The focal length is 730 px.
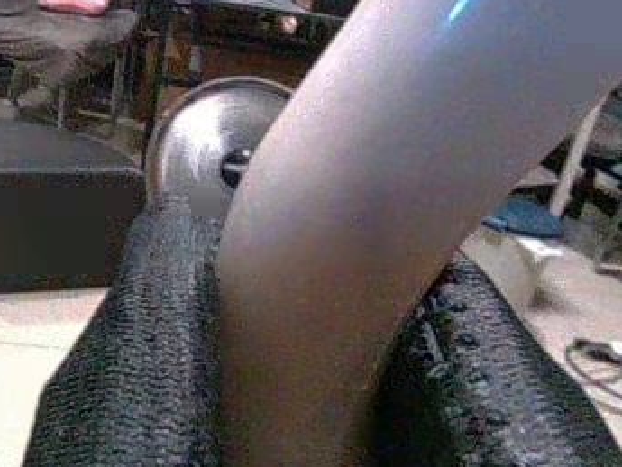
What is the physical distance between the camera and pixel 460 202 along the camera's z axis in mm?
70

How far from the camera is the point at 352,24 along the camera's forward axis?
0.243 ft

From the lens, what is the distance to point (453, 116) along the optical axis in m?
0.067

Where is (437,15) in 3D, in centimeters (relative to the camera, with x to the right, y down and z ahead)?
(1.1, -2.0, 6.7)

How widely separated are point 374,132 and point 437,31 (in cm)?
1.1

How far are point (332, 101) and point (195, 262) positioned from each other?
2.3 centimetres

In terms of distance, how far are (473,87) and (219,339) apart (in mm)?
35

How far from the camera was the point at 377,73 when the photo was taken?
0.069 m

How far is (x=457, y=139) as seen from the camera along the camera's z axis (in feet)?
0.222

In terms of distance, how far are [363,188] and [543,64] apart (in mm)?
19

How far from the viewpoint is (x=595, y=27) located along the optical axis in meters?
0.066

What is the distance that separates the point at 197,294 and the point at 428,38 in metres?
0.033

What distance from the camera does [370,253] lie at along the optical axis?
0.070 m

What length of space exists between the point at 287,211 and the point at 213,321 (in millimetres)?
14

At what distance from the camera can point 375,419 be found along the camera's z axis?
0.078 meters

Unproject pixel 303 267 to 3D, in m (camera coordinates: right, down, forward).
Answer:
(-0.001, 0.003, 0.071)

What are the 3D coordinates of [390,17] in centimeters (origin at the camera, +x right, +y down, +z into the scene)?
(0.7, -2.1, 6.9)

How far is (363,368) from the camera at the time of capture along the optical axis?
0.075 metres
